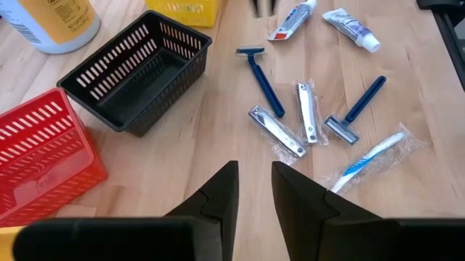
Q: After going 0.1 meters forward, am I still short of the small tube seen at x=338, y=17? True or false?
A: True
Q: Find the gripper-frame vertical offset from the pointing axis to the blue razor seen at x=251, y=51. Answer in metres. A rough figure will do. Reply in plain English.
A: It's 0.05 meters up in the gripper's frame.
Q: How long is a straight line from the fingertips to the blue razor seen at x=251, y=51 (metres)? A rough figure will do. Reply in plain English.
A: The gap is 0.26 meters.
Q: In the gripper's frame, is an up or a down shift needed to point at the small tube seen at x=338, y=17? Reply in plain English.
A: Go up.
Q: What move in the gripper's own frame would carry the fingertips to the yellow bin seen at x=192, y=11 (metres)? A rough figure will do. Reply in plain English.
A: 0.07 meters left, 0.11 meters up and 0.29 meters forward.
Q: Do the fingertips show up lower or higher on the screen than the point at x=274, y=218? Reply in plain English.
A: In the image, the fingertips appear higher than the point at x=274, y=218.
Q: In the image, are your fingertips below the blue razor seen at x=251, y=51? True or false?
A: True.
